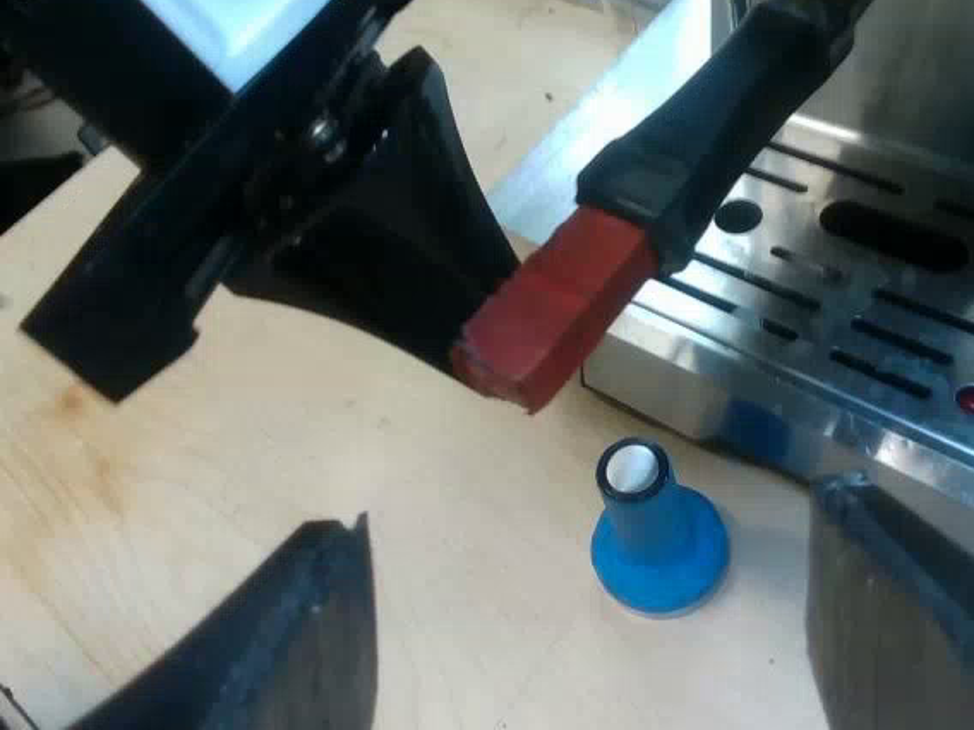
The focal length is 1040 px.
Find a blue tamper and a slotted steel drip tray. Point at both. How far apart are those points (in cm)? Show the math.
Blue tamper: pixel (657, 533), depth ≈ 35.4 cm
Slotted steel drip tray: pixel (892, 285), depth ≈ 37.8 cm
Difference in the image plane ≈ 12.1 cm
Depth difference = 37.8 − 35.4 = 2.4 cm
Total distance = √(difference in the image plane² + depth difference²) = √(12.1² + 2.4²) = 12.3 cm
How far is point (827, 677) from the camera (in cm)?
11.4
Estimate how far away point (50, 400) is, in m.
0.514
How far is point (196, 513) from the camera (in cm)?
45.6
